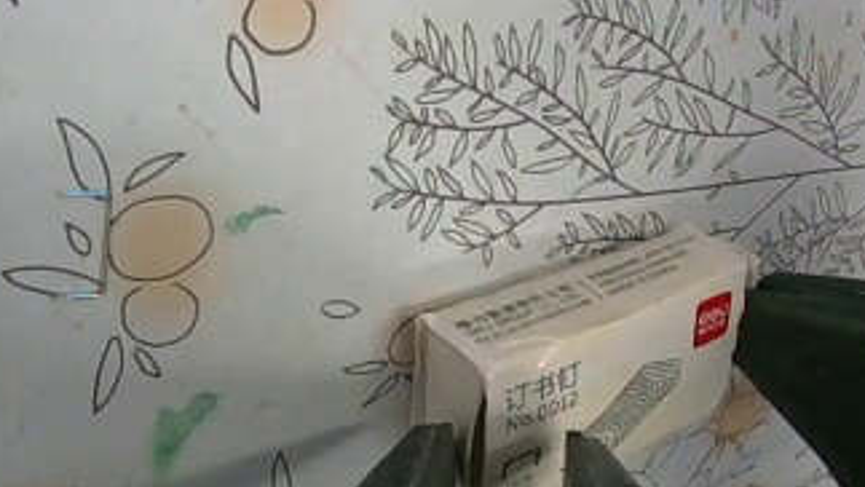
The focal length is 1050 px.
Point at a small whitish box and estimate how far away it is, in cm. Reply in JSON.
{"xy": [593, 357], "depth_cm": 15.1}
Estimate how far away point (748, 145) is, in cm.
18.3
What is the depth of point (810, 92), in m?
0.187
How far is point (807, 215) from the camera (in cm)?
20.3
